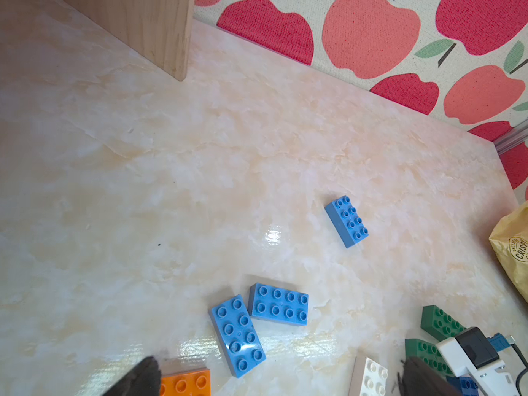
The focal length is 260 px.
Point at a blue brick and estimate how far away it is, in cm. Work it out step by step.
Position in the image: (240, 346)
Edge pixels: (219, 344), (254, 330)
Size in the image = sqrt((254 - 219)^2 + (344 - 330)^2) = 38 px
True size ≈ 3.4 cm
Depth = focal length * true size / size in the image = 260 * 3.4 / 38 = 23.3 cm
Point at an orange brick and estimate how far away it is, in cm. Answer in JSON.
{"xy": [185, 395], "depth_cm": 21.2}
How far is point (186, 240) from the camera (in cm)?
27.6
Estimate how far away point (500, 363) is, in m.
0.242
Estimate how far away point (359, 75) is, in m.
0.544
